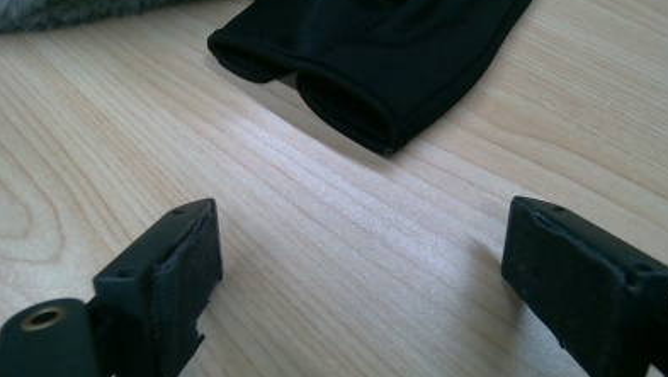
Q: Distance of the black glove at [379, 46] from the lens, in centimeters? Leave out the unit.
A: 12.3
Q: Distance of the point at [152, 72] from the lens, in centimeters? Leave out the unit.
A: 13.8
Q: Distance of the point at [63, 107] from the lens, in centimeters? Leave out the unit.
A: 12.9
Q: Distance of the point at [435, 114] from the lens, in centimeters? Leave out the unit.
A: 11.9
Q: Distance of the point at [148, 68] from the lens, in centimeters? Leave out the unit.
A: 13.9
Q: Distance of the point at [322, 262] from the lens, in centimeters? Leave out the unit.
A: 10.3
